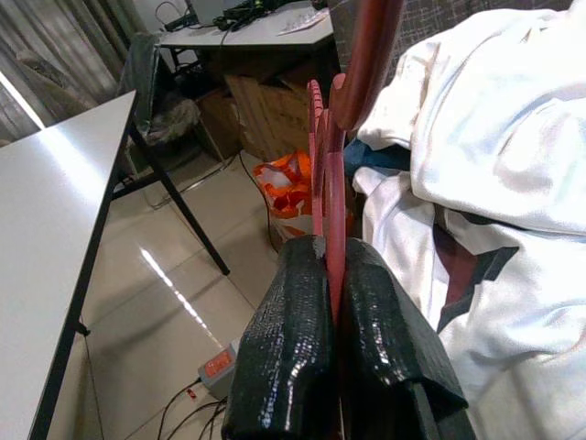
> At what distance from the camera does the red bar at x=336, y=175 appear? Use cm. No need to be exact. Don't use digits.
Eight centimetres
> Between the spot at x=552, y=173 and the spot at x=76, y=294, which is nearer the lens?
The spot at x=552, y=173
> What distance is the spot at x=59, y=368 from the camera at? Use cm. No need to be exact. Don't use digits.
Thirty-two centimetres
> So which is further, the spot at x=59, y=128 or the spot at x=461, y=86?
The spot at x=59, y=128
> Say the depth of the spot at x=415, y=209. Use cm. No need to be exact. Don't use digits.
Twenty-six centimetres
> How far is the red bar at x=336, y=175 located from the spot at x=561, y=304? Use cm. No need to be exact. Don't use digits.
Fifteen centimetres
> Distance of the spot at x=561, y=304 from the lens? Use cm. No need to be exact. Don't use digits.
Seventeen centimetres
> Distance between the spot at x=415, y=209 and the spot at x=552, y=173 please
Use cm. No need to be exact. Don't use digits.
Eight centimetres
